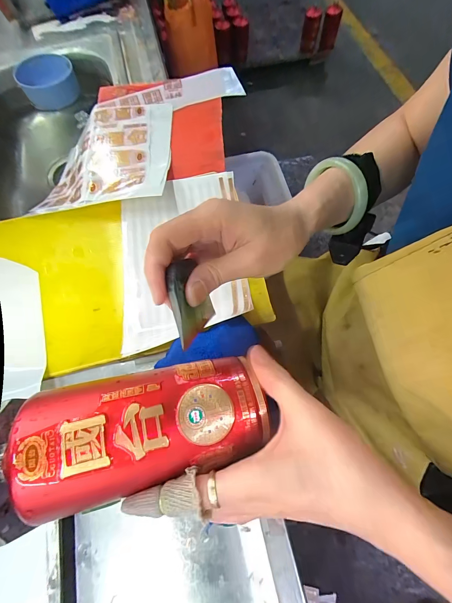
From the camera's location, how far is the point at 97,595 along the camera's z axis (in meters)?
0.249

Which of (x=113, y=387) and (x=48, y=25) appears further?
(x=48, y=25)

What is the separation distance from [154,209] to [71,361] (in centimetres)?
22.4

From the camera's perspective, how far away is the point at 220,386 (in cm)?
19.8

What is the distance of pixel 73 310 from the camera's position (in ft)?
1.139

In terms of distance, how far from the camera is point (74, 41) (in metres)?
0.586

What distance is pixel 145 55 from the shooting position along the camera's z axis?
0.552 metres

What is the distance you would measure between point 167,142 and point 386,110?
2.568 m

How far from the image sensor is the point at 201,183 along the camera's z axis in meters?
0.407

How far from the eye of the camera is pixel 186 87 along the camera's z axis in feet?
1.606

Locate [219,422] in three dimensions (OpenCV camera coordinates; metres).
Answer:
(-0.005, 0.084, 0.188)

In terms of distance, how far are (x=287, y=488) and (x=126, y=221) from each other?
0.352m

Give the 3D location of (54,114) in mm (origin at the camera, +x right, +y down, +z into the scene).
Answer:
(-377, -410, 599)

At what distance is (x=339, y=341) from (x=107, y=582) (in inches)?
13.28

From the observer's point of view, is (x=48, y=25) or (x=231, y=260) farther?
(x=48, y=25)

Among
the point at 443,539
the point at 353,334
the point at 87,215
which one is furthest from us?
the point at 87,215

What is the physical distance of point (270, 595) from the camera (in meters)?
0.240

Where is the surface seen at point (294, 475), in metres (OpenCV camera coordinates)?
(0.041, 0.105, 0.165)

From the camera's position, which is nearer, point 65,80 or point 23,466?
point 23,466

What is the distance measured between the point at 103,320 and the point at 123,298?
3.6 cm

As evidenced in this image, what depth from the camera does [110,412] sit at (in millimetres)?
180

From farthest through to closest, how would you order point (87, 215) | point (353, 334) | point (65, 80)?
point (65, 80) > point (87, 215) > point (353, 334)

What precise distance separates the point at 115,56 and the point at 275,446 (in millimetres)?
757
